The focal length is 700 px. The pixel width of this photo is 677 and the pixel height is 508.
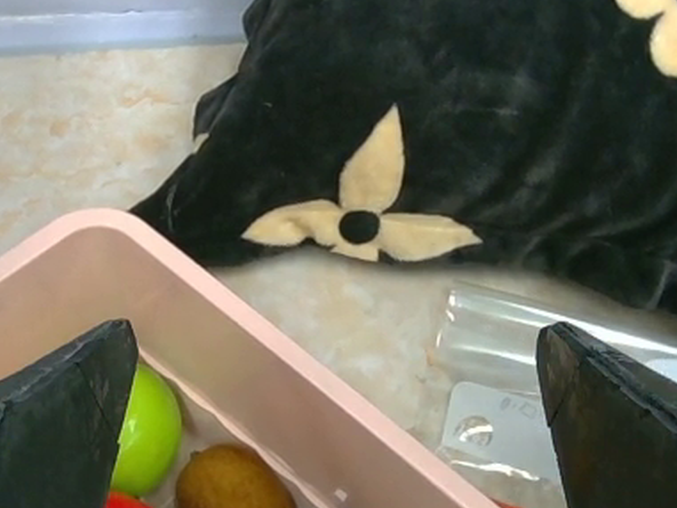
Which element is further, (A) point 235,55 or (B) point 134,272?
(A) point 235,55

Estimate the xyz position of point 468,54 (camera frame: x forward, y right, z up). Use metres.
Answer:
(0.429, 0.080, 0.123)

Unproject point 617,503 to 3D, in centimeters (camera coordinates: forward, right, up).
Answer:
(10.8, 4.4, -3.9)

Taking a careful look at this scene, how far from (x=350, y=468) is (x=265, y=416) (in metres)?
0.056

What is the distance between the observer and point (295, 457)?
0.371 metres

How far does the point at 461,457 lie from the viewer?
1.497 feet

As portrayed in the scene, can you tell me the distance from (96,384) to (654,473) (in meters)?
0.094

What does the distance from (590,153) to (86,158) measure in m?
0.371

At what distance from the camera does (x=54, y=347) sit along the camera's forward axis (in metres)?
0.374

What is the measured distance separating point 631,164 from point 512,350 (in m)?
0.156

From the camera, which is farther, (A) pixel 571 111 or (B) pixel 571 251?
(B) pixel 571 251

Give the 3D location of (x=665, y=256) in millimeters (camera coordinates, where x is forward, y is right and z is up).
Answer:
(483, 228, -2)

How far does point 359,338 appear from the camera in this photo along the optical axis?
49.4 cm

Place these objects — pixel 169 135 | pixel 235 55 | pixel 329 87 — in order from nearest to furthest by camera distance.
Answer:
1. pixel 329 87
2. pixel 169 135
3. pixel 235 55

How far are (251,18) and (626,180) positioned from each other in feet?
0.994

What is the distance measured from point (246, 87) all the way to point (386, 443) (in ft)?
0.828

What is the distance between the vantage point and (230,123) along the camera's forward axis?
441 millimetres

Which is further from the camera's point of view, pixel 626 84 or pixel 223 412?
pixel 626 84

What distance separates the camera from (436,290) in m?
0.528

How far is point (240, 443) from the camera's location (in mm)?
392

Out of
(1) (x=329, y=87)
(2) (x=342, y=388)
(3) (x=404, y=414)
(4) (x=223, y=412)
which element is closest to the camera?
(2) (x=342, y=388)

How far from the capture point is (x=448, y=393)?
1.581ft

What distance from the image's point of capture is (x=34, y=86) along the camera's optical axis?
0.575 m
